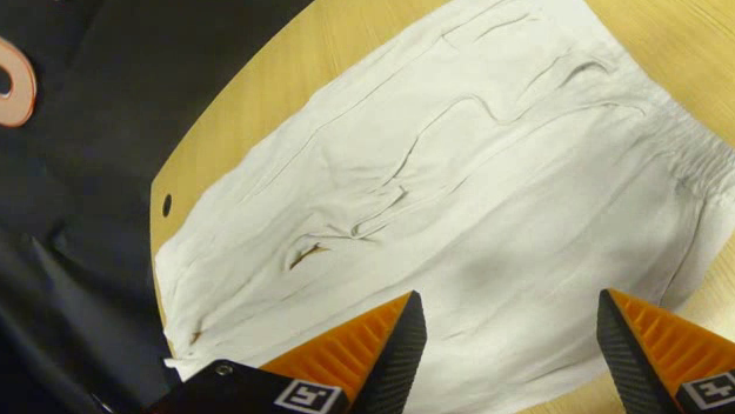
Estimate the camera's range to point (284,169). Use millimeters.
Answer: It's about 433 mm away.
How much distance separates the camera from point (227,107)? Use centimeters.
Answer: It's roughly 61.2 cm from the lens.
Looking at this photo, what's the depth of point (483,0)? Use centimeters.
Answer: It's about 28.5 cm away.
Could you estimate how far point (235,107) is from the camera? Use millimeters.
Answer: Depth: 588 mm.
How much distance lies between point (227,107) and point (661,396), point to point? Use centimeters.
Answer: About 67.8 cm, straight-line.
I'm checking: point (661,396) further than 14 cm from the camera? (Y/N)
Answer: N
